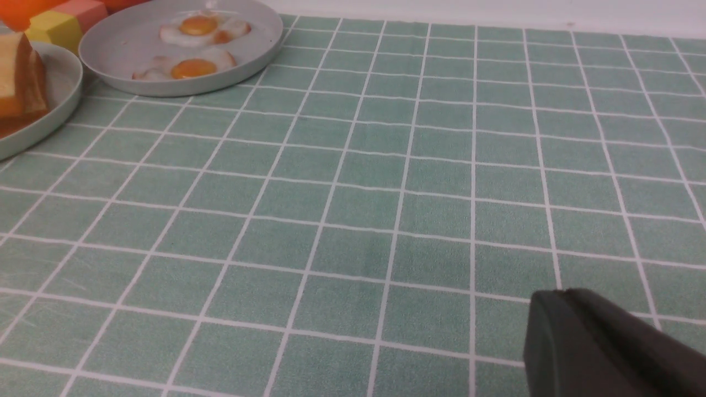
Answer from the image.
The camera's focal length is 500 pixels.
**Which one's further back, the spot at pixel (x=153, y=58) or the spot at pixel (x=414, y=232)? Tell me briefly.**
Farther: the spot at pixel (x=153, y=58)

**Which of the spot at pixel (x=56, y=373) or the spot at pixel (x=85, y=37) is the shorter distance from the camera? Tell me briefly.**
The spot at pixel (x=56, y=373), I think.

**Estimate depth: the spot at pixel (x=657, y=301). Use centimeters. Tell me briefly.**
Estimated at 27 centimetres.

